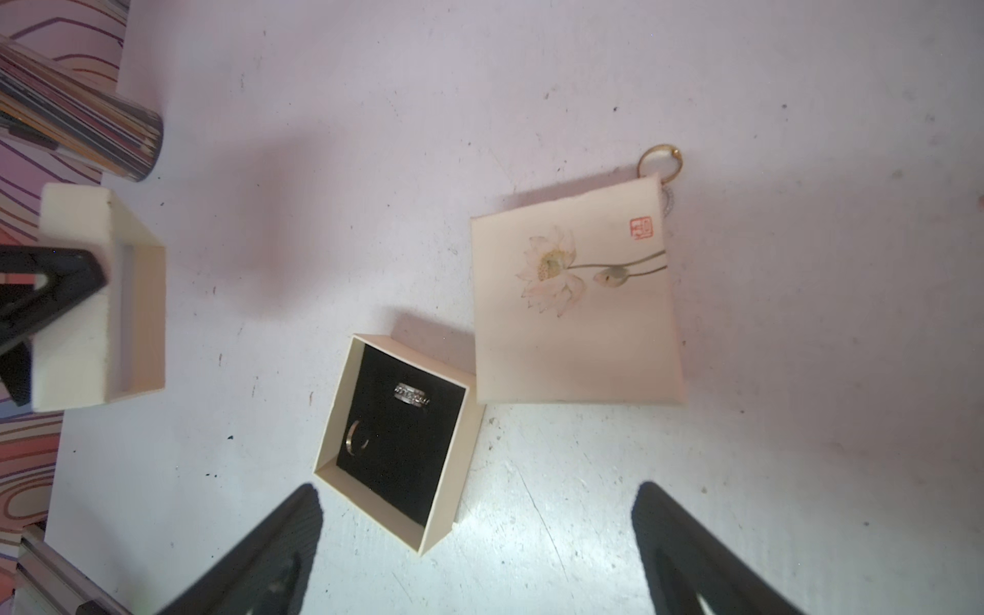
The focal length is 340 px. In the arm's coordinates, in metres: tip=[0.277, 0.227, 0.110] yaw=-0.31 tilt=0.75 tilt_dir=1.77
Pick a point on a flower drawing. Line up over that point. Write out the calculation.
Flower drawing: at (555, 289)
Going straight down, the gripper lands at: (559, 439)
Gap right in the image ≈ 0.008 m
Gap up in the image ≈ 0.070 m
Image right, in the arm's axes = (cos(yaw), sin(yaw)) = (cos(-0.31), sin(-0.31)) = (0.952, -0.305)
Image up, in the arm's axes = (-sin(yaw), cos(yaw)) = (0.305, 0.952)
Move = gap right × image right + gap up × image up = 0.008 × (0.952, -0.305) + 0.070 × (0.305, 0.952) = (0.029, 0.064) m
Target = tip + move = (0.277, 0.227) + (0.029, 0.064) = (0.306, 0.291) m
Length of the move = √(0.029² + 0.064²) = 0.070 m
Lined up to begin with (within 0.02 m)? 0.070 ≥ 0.02, so no
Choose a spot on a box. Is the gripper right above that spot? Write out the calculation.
Box: at (405, 488)
Going straight down, the gripper lands at: (559, 439)
Gap right in the image ≈ -0.090 m
Gap up in the image ≈ -0.030 m
Image right, in the arm's axes = (cos(yaw), sin(yaw)) = (cos(-0.31), sin(-0.31)) = (0.952, -0.305)
Image up, in the arm's axes = (-sin(yaw), cos(yaw)) = (0.305, 0.952)
Move = gap right × image right + gap up × image up = -0.090 × (0.952, -0.305) + (-0.030) × (0.305, 0.952) = (-0.095, -0.001) m
Target = tip + move = (0.277, 0.227) + (-0.095, -0.001) = (0.182, 0.226) m
Length of the move = √((-0.095)² + (-0.001)²) = 0.095 m
Lined up (within 0.02 m)? 0.095 ≥ 0.02, so no
